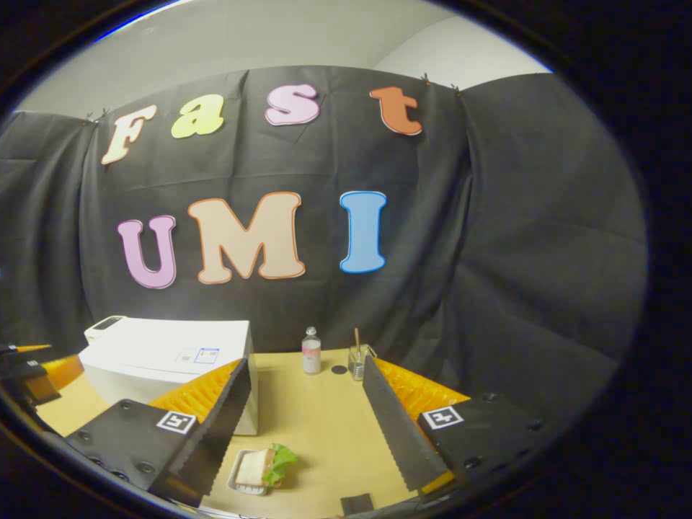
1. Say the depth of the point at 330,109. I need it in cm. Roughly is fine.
64
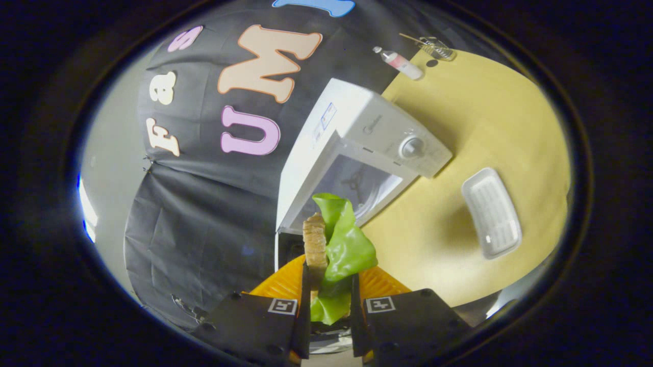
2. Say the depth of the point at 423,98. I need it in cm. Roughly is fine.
38
